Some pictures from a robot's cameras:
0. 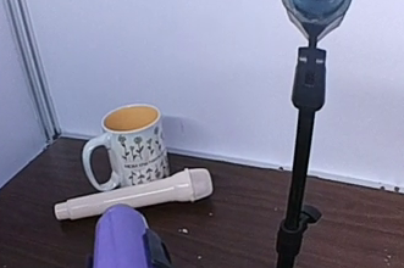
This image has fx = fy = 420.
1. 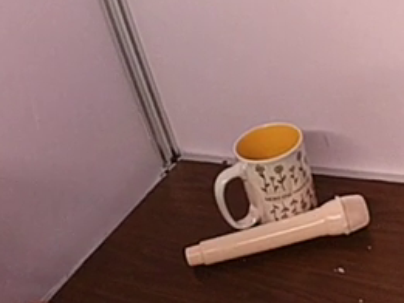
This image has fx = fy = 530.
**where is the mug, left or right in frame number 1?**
Right.

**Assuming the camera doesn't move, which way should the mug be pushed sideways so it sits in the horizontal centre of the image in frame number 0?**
Right.

